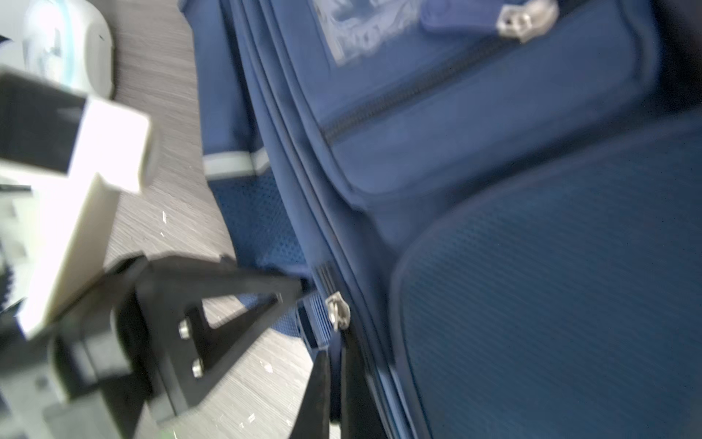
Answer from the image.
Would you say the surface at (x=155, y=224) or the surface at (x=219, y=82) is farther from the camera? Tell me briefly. The surface at (x=155, y=224), I'd say.
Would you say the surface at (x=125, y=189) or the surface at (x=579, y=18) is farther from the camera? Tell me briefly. The surface at (x=125, y=189), I'd say.
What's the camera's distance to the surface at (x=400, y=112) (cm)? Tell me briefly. Roughly 8.9 cm.
